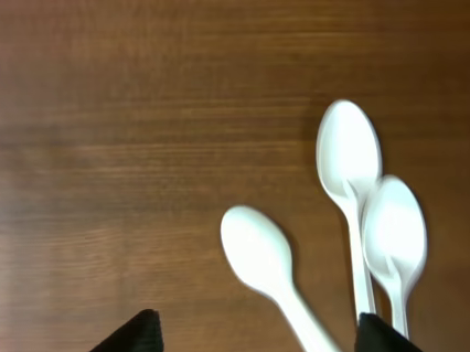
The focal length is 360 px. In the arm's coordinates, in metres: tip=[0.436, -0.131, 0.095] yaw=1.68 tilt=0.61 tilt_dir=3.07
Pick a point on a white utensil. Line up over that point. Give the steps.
White utensil: pixel (255, 244)
Going straight down, the gripper lands at: (234, 291)
Offset right in the picture ≈ 0.012 m
Offset up in the picture ≈ 0.027 m
Picture right, in the arm's axes = (cos(yaw), sin(yaw)) = (cos(1.68), sin(1.68)) = (-0.109, 0.994)
Picture up, in the arm's axes = (-sin(yaw), cos(yaw)) = (-0.994, -0.109)
Move = offset right × picture right + offset up × picture up = 0.012 × (-0.109, 0.994) + 0.027 × (-0.994, -0.109) = (-0.028, 0.009) m
Target = tip + move = (0.436, -0.131) + (-0.028, 0.009) = (0.408, -0.122) m
Distance to move = √((-0.028)² + 0.009²) = 0.029 m
Lined up to begin with (within 0.02 m)? 0.029 ≥ 0.02, so no
